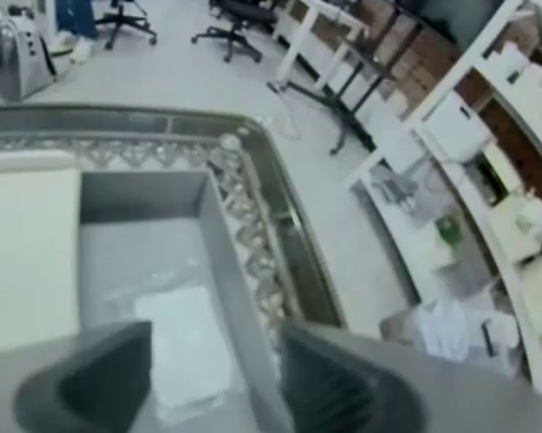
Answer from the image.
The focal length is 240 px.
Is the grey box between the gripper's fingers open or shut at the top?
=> Open at the top
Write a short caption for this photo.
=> Gripper over an open box in a workroom
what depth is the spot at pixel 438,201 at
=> Around 1.7 metres
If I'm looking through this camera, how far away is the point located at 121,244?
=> Around 0.2 metres
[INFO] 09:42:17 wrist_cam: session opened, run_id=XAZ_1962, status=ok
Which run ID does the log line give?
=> The run ID is XAZ_1962.
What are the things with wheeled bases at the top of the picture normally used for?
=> Sitting on
